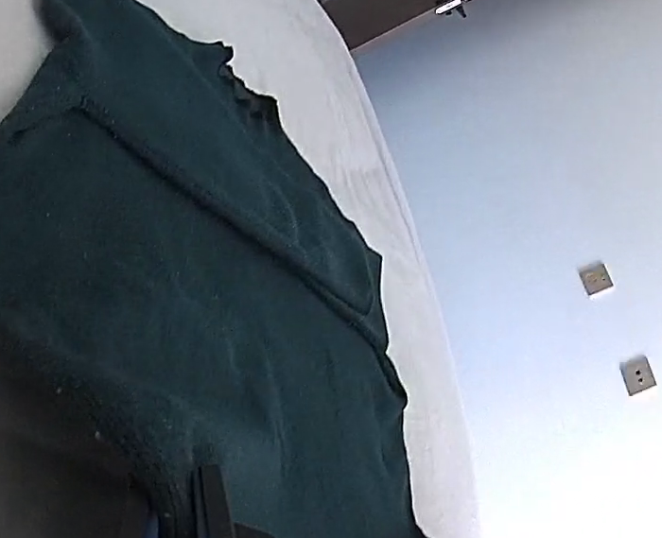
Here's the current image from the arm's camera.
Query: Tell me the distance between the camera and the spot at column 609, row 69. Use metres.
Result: 1.9
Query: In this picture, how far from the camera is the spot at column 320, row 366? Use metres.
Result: 0.4
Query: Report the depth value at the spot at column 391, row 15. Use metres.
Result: 2.4
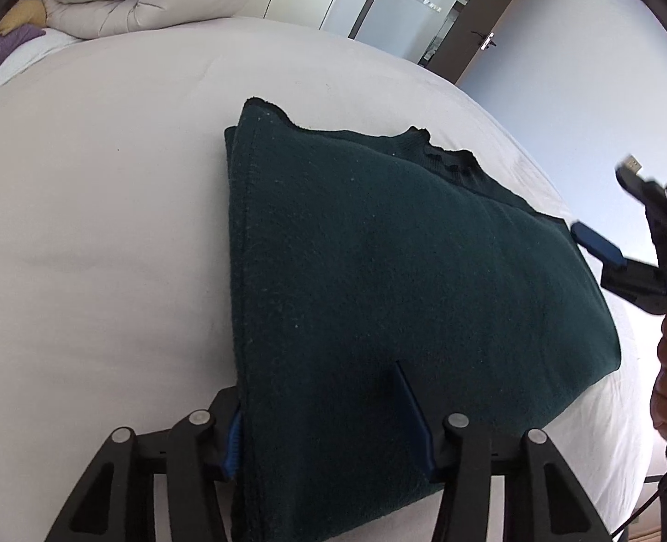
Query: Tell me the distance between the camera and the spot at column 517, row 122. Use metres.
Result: 1.4
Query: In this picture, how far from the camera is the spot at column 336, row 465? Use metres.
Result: 0.1
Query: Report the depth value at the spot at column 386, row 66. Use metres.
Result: 0.7
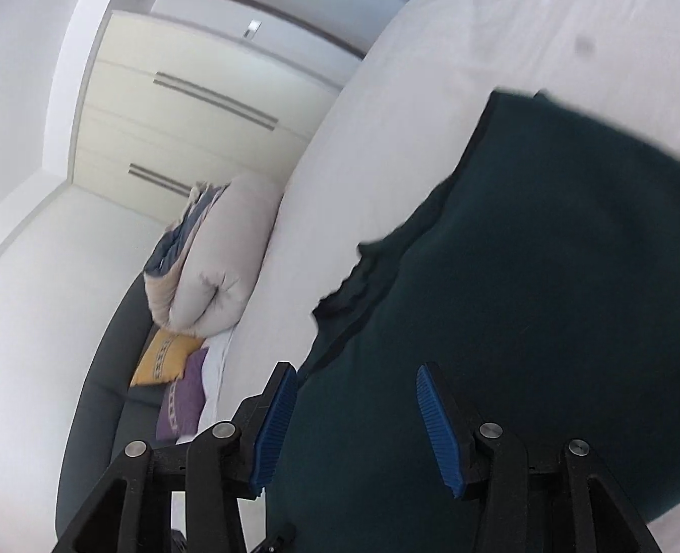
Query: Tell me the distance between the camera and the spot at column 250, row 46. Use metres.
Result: 1.5
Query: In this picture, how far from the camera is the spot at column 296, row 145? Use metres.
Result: 2.0
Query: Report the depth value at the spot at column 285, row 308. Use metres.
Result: 0.5
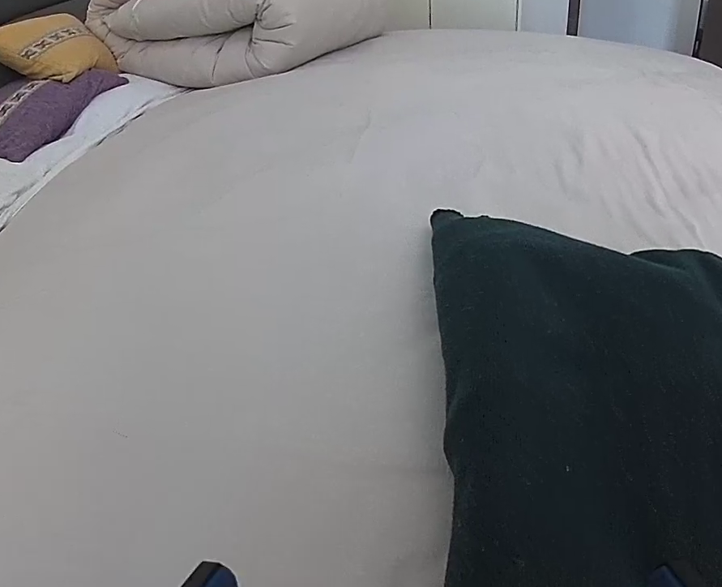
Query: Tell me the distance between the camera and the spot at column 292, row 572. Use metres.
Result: 0.2
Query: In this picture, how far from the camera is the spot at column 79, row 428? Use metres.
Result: 0.3
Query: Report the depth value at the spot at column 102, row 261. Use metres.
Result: 0.5
